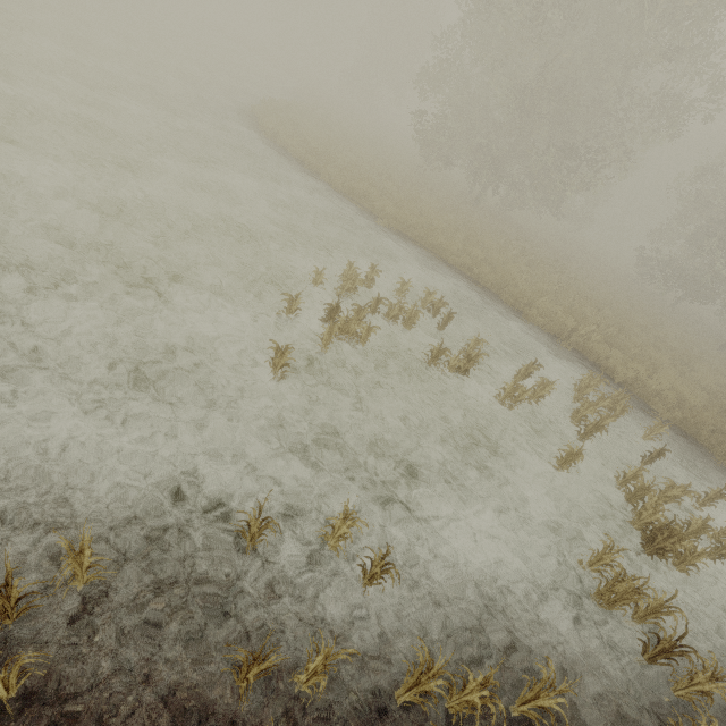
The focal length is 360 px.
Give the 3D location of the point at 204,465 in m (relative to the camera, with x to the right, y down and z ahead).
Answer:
(-1.84, 1.19, 4.22)

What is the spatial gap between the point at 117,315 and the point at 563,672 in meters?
7.38

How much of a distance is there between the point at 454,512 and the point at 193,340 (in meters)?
4.74

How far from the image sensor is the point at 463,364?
7.77 metres

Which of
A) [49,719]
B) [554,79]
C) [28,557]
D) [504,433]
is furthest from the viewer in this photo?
[554,79]

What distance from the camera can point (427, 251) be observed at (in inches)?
541

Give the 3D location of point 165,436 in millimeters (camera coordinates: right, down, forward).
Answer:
(-2347, 868, 4305)

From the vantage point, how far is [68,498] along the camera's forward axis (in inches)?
134

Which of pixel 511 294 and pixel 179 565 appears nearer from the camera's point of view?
pixel 179 565

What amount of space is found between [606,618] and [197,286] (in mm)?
8278

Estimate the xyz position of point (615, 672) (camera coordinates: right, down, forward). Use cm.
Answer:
(301, 368, 432)

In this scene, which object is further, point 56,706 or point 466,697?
point 466,697

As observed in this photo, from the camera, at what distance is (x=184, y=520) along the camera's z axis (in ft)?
12.0

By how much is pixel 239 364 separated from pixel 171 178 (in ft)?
23.8

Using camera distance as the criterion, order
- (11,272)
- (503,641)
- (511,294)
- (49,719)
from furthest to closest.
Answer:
(511,294) → (11,272) → (503,641) → (49,719)

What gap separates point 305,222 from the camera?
442 inches

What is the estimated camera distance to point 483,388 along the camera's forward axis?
8.34 metres

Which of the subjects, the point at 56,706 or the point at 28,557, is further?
the point at 28,557

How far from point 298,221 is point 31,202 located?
244 inches

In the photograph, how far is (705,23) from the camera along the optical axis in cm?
1494

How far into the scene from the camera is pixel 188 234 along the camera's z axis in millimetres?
8148

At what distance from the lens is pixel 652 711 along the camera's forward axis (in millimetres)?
4117
